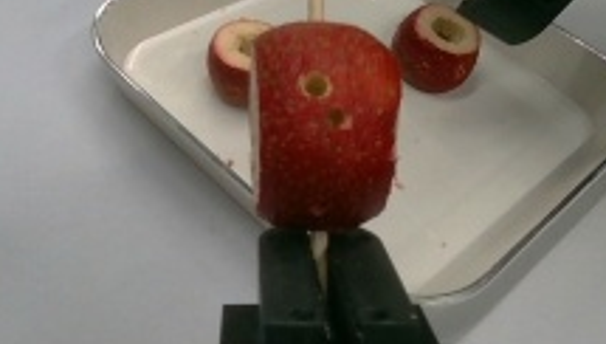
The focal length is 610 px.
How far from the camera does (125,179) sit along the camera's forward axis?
181 mm

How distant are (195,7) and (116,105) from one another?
0.182 feet

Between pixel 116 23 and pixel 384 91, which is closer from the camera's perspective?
pixel 384 91

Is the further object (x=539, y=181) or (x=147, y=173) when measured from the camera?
(x=539, y=181)

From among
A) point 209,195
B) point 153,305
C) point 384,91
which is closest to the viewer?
point 384,91

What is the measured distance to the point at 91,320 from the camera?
148mm

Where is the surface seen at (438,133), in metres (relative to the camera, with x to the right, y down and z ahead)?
(0.046, -0.012, 0.217)

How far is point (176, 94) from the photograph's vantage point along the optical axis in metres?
0.206

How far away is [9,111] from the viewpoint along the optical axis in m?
0.191

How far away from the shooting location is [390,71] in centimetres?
9.2

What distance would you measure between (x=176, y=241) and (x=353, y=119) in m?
0.096

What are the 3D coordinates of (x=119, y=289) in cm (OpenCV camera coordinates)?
(-4.8, 3.1, 15.6)

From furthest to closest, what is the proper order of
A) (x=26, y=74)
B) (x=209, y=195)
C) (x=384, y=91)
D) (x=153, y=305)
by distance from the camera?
(x=26, y=74) > (x=209, y=195) > (x=153, y=305) > (x=384, y=91)

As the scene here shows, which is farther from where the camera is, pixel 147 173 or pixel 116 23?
pixel 116 23

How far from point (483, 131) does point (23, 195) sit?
0.154 meters

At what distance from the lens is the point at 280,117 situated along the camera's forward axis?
8.8cm

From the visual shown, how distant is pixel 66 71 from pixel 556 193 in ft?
0.555

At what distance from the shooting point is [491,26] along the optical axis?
7.65 inches

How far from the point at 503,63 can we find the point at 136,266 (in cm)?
16.7

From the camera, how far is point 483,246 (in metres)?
0.187

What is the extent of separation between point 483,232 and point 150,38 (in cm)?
13.2

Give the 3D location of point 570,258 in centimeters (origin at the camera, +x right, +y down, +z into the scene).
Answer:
(8.2, 2.7, 19.4)

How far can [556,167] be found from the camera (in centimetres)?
21.8
